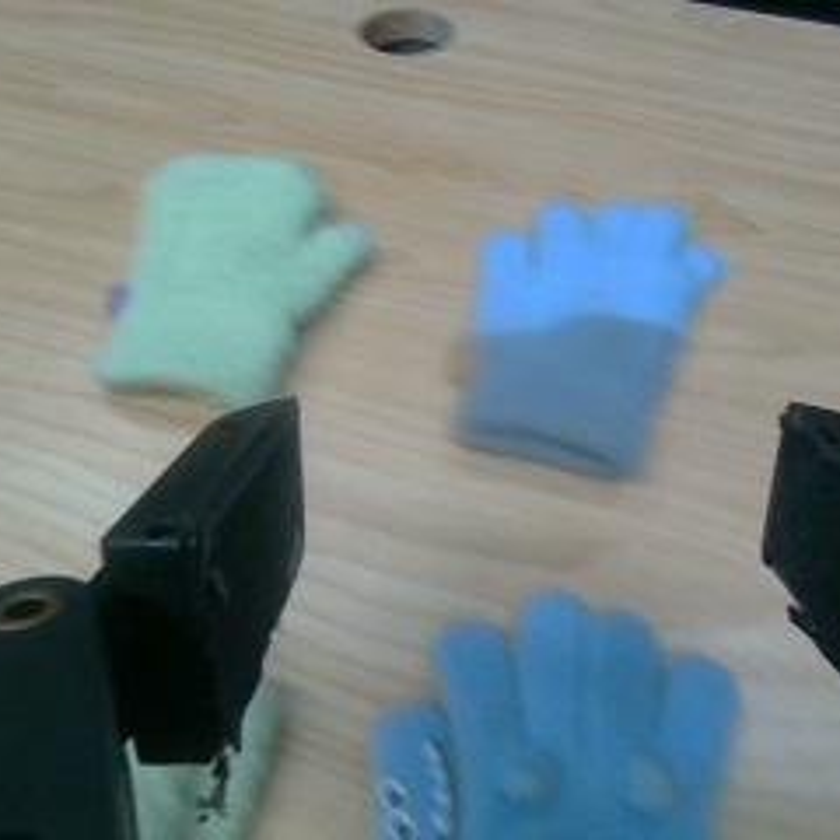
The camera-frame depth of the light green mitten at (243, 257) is 26.2 cm.
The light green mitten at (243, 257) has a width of 7.0 cm.
